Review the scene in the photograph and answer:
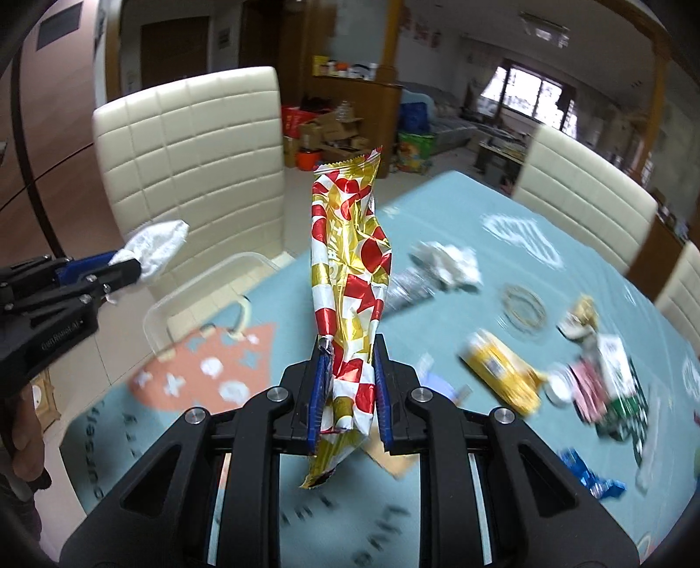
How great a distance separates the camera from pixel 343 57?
6.415 feet

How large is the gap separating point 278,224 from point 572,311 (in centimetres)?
66.0

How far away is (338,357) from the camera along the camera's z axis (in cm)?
10.4

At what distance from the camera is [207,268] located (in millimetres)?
584

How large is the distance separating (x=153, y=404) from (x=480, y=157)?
3.545 m

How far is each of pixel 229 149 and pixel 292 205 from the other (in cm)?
141.2

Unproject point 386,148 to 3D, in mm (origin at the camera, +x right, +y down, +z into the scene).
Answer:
(319, -1150, 2139)

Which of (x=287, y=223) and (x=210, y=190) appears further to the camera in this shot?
(x=287, y=223)

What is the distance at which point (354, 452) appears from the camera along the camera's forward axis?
0.156 m

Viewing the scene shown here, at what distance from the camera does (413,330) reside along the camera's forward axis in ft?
0.770

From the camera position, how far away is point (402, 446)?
0.061m

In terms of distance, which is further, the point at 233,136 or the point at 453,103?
the point at 453,103

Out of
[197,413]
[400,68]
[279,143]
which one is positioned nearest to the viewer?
[197,413]

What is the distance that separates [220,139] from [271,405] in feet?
1.780

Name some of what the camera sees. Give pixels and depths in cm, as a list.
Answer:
- crumpled tissue (446, 262): 26.7 cm
- red-and-gold wrapper (350, 271): 13.5 cm
- yellow box (503, 376): 18.3 cm
- teal tablecloth (438, 210): 40.2 cm

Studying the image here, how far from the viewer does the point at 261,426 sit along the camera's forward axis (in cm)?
6.0

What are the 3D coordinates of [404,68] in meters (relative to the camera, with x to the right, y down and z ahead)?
(0.798, -3.070, 2.965)

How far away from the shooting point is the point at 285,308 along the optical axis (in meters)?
0.238
